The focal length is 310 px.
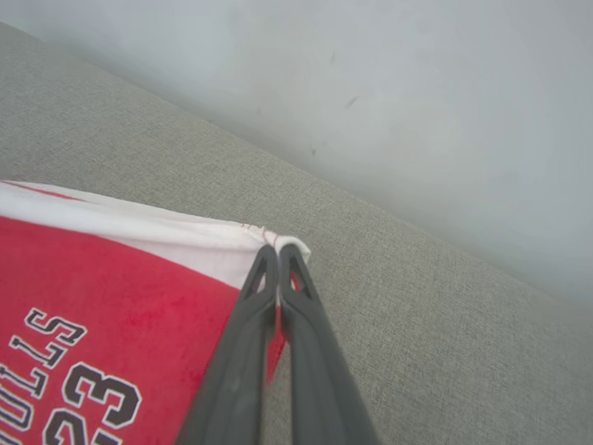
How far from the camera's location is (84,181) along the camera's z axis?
222 mm

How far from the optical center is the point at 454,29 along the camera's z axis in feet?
0.870

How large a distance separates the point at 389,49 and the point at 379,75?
2.5cm

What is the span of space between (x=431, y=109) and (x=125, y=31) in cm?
44.5

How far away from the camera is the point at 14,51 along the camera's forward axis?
1.078 feet

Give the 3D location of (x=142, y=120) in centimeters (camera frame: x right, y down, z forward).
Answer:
(-13.9, -9.1, 27.7)

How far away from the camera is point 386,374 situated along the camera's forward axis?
168 mm

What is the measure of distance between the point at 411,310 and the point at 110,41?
0.581 m

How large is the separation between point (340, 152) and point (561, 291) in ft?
1.048

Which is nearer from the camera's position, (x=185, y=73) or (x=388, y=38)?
(x=388, y=38)

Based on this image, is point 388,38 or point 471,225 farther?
point 471,225

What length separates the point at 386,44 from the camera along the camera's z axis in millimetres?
298

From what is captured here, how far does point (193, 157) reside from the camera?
256mm

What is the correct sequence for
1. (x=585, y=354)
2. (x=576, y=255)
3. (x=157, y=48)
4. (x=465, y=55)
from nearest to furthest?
(x=585, y=354) → (x=465, y=55) → (x=576, y=255) → (x=157, y=48)

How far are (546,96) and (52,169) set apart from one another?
1.311ft

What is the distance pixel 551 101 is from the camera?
0.259 metres

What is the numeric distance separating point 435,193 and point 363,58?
17.1cm

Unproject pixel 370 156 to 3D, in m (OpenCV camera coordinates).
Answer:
(0.091, -0.081, 0.383)

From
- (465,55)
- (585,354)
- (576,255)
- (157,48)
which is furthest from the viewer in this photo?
(157,48)

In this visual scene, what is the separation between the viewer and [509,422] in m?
0.160

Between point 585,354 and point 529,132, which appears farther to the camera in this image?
point 529,132

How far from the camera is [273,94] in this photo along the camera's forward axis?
1.308ft

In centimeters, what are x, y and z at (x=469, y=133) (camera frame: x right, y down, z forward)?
(17.1, -8.8, 30.8)
